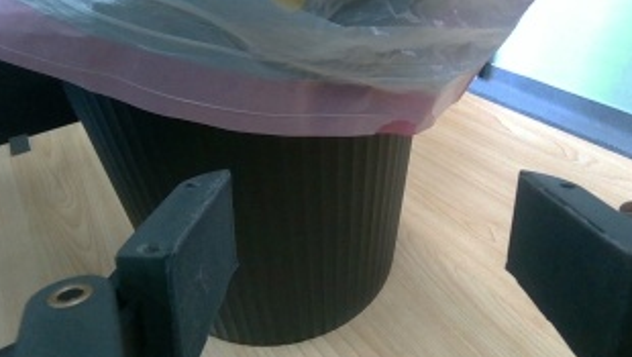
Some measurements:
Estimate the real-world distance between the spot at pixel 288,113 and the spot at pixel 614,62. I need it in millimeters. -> Roughly 1813 millimeters.
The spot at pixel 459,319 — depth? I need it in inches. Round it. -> Roughly 13 inches.
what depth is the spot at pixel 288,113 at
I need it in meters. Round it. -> Roughly 0.19 meters.
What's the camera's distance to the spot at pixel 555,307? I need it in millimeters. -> Roughly 84 millimeters.
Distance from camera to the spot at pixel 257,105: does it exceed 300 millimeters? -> No.
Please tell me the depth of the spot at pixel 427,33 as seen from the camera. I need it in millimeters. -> Roughly 179 millimeters.
